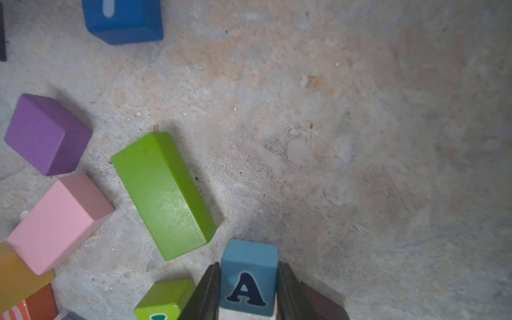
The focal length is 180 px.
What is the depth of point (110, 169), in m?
0.11
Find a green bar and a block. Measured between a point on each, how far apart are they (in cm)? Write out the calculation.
Green bar: at (163, 194), depth ≈ 9.5 cm
Block: at (250, 253), depth ≈ 9.0 cm
Gap in the image plane ≈ 5.3 cm
Depth gap = 9.5 − 9.0 = 0.5 cm
Straight-line distance = √(gap in the image plane² + depth gap²) = √(5.3² + 0.5²) = 5.3 cm
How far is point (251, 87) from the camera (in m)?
0.10
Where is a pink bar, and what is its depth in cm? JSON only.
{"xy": [58, 221], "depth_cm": 10.8}
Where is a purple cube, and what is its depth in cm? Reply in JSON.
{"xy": [47, 133], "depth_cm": 9.8}
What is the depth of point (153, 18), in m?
0.09
